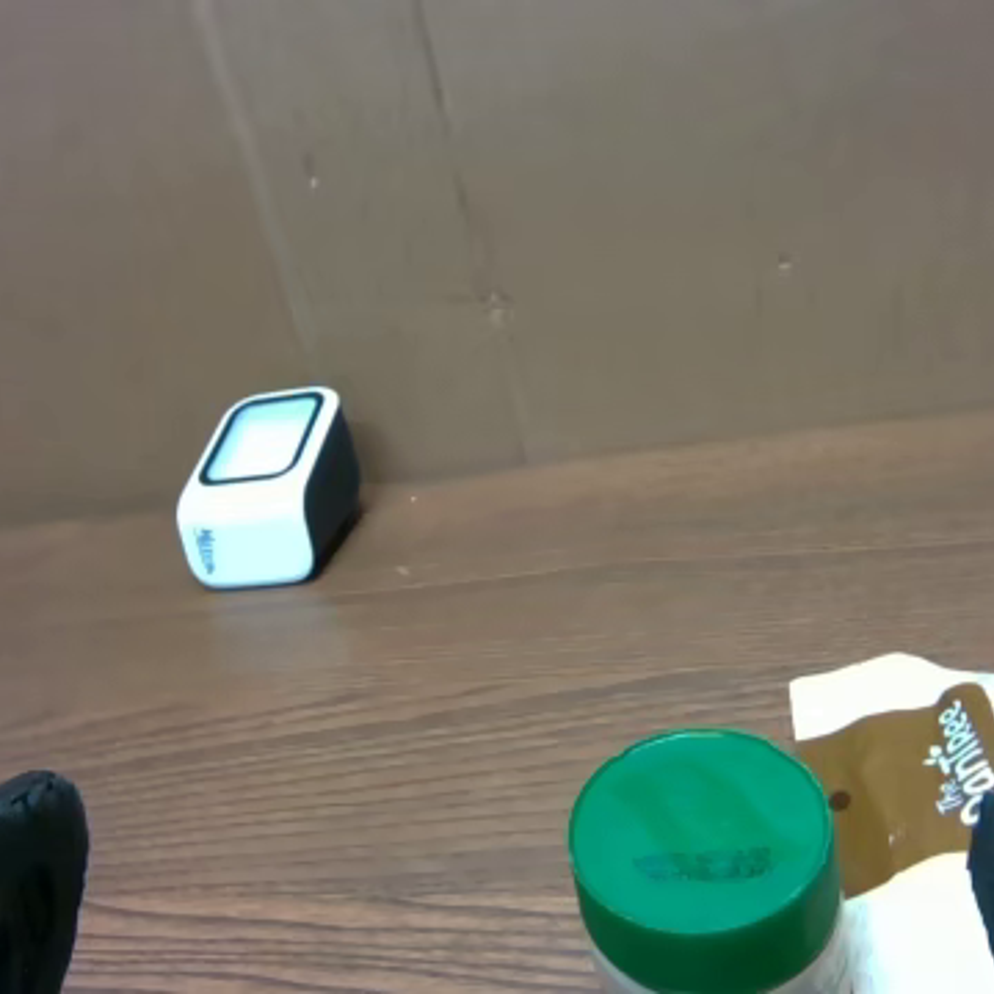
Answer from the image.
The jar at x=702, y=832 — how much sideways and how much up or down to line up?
Right by 3.7 centimetres / down by 9.5 centimetres.
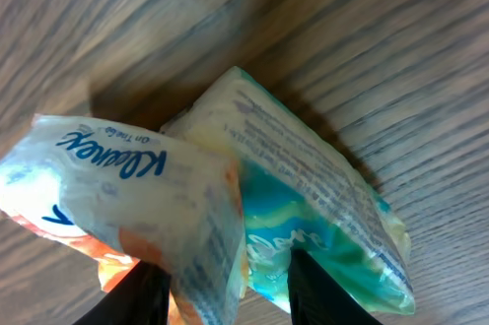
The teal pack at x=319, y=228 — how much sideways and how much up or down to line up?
Right by 2.2 centimetres / up by 1.6 centimetres.
